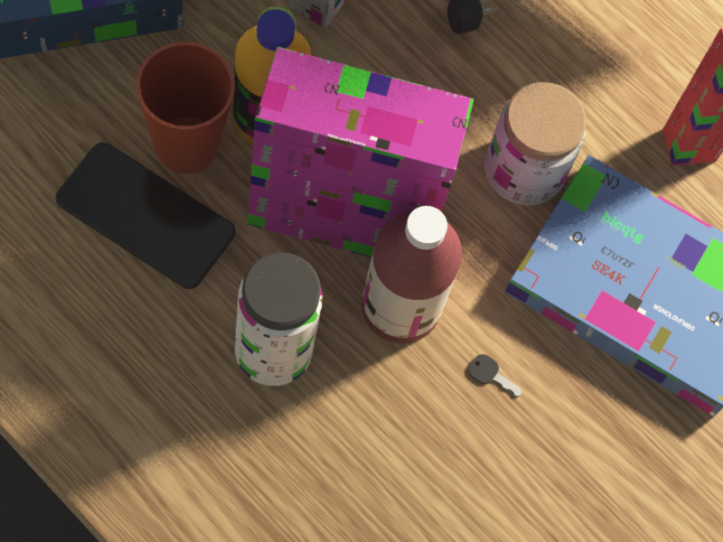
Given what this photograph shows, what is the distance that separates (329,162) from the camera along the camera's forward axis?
1.31 metres

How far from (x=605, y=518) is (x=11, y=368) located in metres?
0.50

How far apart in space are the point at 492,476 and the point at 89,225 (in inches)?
15.54

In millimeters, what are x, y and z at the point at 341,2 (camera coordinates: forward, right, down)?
(1537, -18, -240)

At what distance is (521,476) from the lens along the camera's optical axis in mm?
1406

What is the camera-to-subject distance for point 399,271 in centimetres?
131.7

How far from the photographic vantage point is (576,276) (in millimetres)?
1440

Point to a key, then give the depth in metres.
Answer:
[491,373], 1.432 metres

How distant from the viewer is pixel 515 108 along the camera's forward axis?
1.41 metres

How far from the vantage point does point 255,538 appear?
4.488ft

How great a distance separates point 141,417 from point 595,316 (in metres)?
0.38

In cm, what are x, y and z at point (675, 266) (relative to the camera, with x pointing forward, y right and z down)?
(145.2, 26.5, -0.4)

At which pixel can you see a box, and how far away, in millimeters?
(349,151), 1286 millimeters

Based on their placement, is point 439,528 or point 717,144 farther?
point 717,144

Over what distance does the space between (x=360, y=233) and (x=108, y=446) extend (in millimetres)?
268

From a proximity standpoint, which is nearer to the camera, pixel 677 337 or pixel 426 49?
pixel 677 337

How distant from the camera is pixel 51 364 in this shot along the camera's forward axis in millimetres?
1405

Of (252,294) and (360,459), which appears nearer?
(252,294)

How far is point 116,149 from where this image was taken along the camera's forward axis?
1.47 metres
